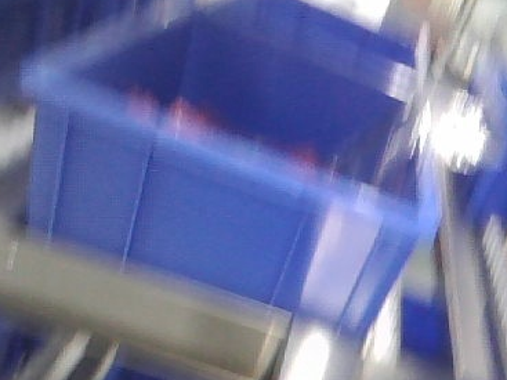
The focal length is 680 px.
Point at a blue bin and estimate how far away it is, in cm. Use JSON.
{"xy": [212, 206], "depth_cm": 55.4}
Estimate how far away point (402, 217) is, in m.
0.565
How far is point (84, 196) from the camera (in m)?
0.561
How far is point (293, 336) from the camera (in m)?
0.618
